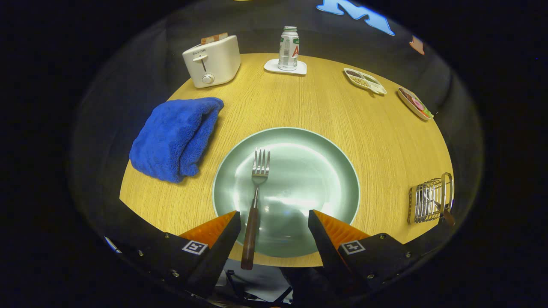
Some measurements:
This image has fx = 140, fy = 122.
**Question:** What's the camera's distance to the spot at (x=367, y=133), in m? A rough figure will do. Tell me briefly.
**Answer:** 0.26 m.

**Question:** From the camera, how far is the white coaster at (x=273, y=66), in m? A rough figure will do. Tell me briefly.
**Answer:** Estimated at 0.36 m.

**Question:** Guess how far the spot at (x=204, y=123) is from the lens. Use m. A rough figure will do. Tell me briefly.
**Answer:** Estimated at 0.20 m.

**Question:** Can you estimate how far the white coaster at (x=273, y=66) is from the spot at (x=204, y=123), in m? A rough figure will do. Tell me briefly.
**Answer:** Straight line: 0.34 m.

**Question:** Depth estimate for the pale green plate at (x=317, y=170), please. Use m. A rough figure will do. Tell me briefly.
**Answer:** About 0.21 m.

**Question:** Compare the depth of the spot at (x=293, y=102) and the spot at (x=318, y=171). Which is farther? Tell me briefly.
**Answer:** My answer is the spot at (x=293, y=102).

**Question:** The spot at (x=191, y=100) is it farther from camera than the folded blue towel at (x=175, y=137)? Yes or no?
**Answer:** yes

